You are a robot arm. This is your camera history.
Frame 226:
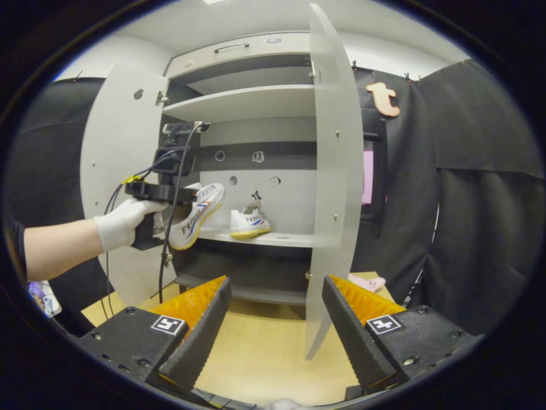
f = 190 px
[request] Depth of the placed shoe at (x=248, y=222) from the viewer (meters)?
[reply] 0.466 meters
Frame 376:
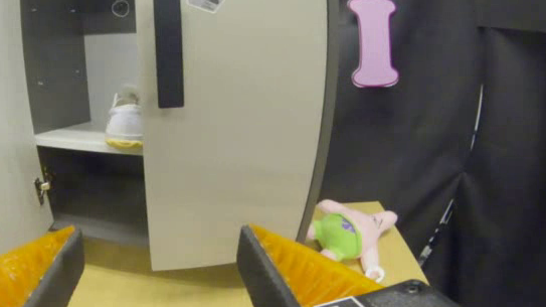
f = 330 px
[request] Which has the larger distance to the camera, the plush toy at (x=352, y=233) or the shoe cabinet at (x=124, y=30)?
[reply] the plush toy
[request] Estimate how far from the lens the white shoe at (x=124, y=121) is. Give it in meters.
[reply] 0.449 meters
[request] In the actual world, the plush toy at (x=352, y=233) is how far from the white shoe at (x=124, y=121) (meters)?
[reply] 0.587 meters
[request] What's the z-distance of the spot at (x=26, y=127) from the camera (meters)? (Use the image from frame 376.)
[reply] 0.427 meters
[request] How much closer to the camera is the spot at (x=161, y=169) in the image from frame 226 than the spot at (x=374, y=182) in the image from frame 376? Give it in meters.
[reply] 0.877 meters
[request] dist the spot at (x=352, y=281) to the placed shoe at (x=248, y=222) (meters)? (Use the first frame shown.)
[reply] 0.491 meters
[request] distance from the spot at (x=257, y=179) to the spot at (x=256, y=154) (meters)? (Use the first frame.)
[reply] 0.113 meters
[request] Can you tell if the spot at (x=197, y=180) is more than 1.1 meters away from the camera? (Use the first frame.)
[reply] no
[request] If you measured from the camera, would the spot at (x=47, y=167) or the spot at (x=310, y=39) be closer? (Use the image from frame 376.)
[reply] the spot at (x=310, y=39)
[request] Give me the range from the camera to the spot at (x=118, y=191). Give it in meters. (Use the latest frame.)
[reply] 0.688 meters
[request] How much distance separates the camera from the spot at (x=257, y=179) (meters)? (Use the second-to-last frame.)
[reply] 0.723 meters
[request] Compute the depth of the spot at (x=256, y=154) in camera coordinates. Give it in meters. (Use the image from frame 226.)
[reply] 0.705 meters
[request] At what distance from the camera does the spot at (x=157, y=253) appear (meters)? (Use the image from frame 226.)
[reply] 0.466 meters
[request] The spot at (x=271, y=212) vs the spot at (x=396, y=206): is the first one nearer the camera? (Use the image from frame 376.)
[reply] yes
